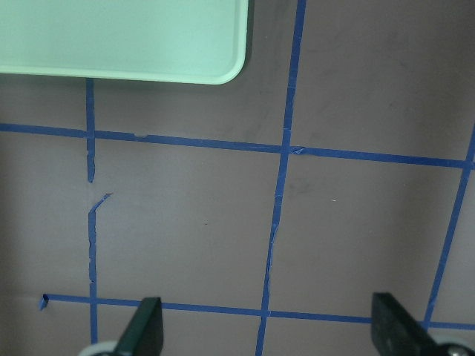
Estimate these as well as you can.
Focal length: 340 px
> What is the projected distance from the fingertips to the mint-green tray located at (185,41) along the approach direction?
About 26.0 cm
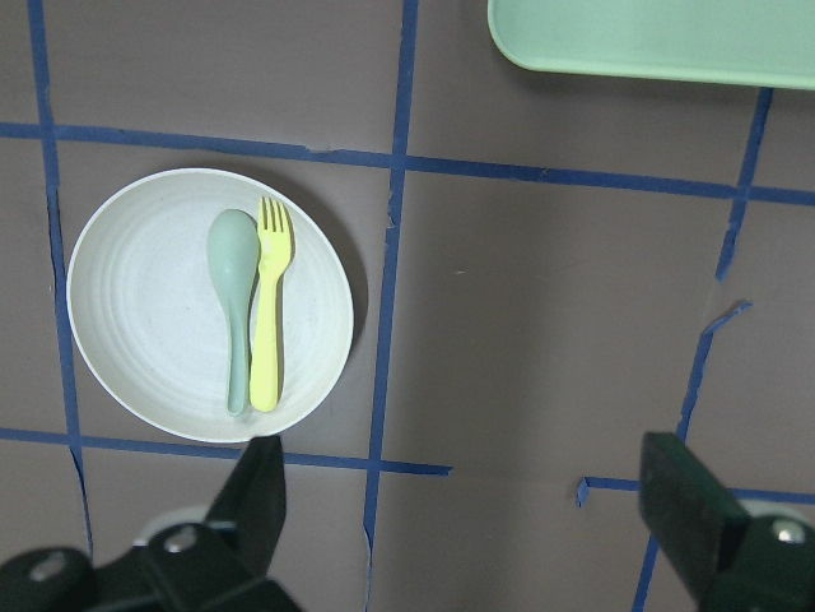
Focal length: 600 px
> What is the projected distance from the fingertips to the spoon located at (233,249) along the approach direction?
About 25.8 cm
